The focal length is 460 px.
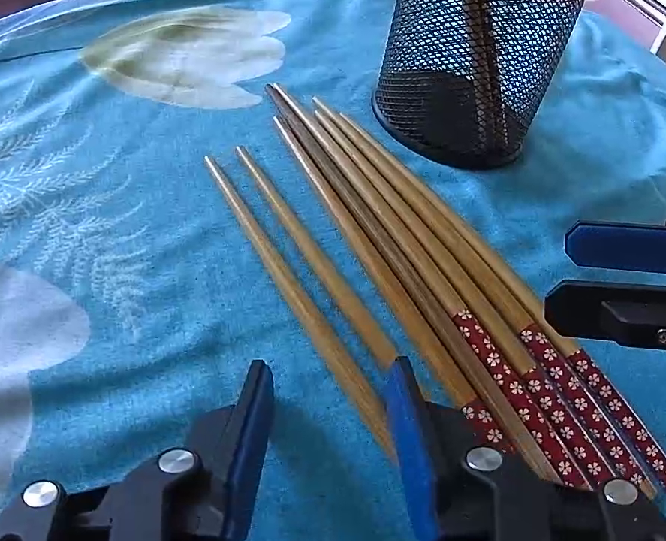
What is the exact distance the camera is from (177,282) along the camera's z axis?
0.148 meters

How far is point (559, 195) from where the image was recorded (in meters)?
0.206

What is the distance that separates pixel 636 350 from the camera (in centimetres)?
15.7

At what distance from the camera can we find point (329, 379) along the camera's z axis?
13.6cm

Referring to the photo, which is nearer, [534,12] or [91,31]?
[534,12]

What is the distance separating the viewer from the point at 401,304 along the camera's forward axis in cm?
15.3

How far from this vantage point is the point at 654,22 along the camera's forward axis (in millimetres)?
520

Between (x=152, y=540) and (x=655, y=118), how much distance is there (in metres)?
0.401

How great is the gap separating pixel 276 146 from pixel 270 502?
0.143 meters

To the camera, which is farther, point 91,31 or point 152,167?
point 91,31

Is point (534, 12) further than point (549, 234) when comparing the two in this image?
No

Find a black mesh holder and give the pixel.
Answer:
[481,57]

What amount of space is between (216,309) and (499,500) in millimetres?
104

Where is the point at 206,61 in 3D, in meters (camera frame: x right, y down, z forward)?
(-0.070, -0.115, 0.232)

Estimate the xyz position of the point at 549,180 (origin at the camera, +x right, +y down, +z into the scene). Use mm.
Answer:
(109, -44, 212)

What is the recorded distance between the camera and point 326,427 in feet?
0.417

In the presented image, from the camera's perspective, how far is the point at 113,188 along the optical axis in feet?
0.551

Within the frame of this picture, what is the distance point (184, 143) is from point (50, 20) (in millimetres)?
175
